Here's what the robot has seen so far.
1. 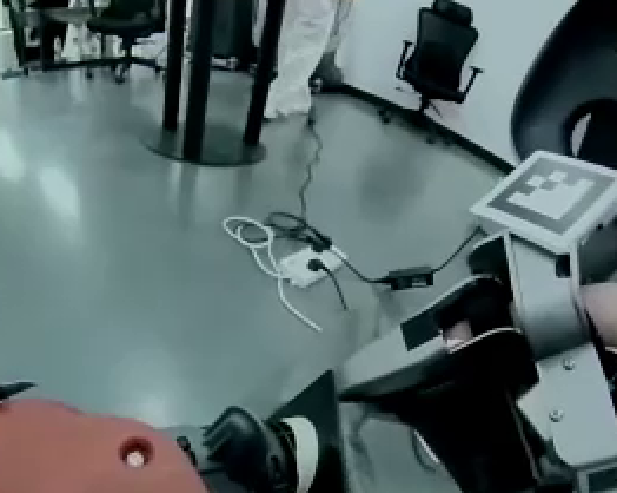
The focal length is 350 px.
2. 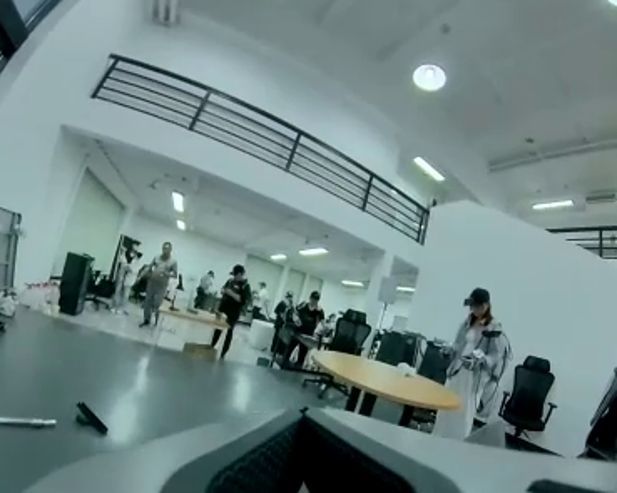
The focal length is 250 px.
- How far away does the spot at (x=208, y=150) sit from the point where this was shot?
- approximately 3173 millimeters
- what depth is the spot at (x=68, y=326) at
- approximately 2088 millimeters
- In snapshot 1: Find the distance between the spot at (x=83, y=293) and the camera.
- approximately 686 millimeters
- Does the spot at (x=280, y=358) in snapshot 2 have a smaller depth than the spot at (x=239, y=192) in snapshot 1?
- no
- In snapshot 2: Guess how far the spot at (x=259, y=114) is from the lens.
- approximately 3566 millimeters
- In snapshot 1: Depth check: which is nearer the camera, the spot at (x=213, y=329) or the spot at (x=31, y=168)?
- the spot at (x=213, y=329)
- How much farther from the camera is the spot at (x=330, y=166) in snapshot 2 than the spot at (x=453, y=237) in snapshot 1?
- 2517 millimeters
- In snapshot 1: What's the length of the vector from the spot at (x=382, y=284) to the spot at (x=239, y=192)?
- approximately 590 millimeters
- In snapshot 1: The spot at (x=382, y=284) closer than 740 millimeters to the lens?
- no
